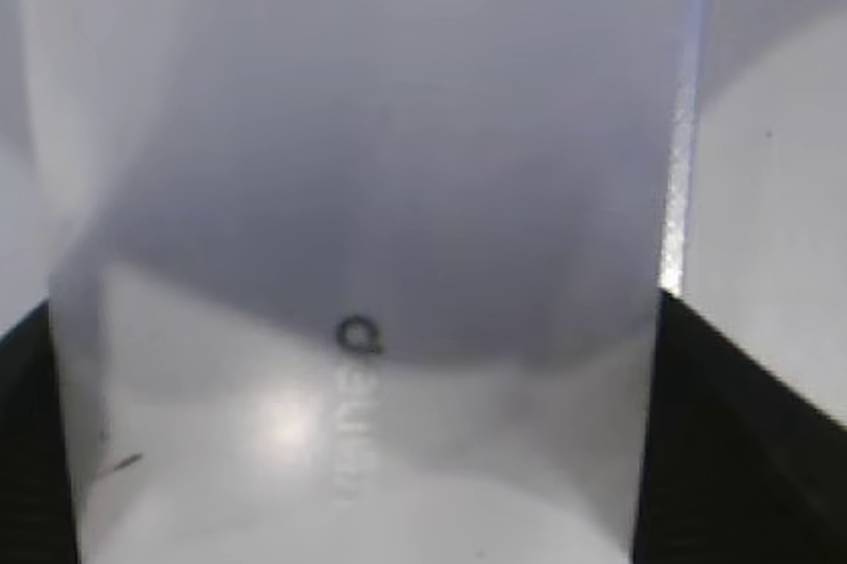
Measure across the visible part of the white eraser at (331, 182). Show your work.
True size: about 5.8 cm
Edges: (43, 182), (664, 182)
Size in pixels = 664 - 43 = 621 px
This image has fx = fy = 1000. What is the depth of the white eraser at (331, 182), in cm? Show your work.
Depth = focal length * true size / size in pixels = 1000 * 5.8 / 621 = 9.3 cm
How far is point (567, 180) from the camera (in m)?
0.093
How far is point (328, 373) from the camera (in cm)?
9.8
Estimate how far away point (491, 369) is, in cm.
9.9
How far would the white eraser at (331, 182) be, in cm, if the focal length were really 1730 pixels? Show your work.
Depth = focal length * true size / size in pixels = 1730 * 5.8 / 621 = 16.2 cm
